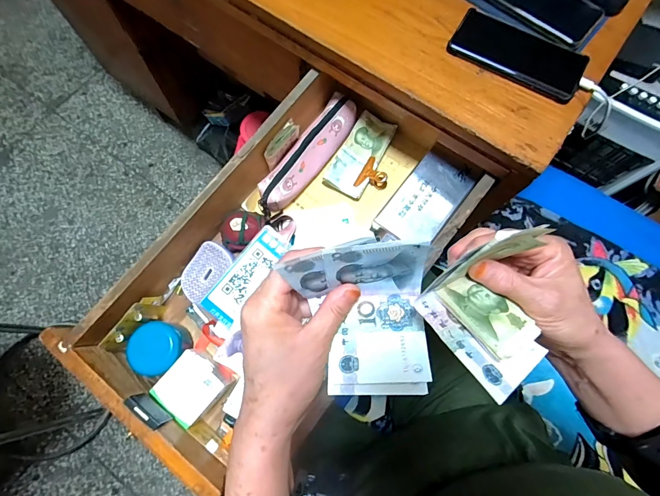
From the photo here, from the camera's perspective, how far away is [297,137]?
54.4 cm

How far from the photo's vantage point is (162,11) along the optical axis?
0.631 meters

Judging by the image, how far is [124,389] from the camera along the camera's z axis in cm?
43.5

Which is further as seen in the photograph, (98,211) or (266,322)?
(98,211)

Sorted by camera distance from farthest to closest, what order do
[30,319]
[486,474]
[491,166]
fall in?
[30,319] → [491,166] → [486,474]

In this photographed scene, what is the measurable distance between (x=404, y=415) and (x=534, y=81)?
0.500 metres

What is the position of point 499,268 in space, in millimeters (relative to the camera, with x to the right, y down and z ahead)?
(128, 16, 267)

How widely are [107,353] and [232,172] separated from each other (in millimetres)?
297

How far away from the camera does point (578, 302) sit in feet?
0.868

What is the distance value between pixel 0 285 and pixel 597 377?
145.3cm

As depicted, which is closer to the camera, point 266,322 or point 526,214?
point 266,322

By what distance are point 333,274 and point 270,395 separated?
9.5 cm

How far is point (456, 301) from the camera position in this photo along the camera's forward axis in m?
0.257

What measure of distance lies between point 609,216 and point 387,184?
0.520 meters

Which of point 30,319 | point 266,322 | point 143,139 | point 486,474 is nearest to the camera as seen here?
point 266,322

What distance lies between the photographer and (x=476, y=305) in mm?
260

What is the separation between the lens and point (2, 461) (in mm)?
966

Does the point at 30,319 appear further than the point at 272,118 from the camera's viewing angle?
Yes

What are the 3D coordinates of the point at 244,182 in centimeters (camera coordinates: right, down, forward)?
(-12.7, -9.7, 52.4)

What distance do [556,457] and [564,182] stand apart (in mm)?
526

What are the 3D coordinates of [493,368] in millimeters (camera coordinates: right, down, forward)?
(106, 79, 230)

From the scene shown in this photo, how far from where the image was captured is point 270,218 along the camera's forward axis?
536 mm

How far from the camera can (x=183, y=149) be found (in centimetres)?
125.1
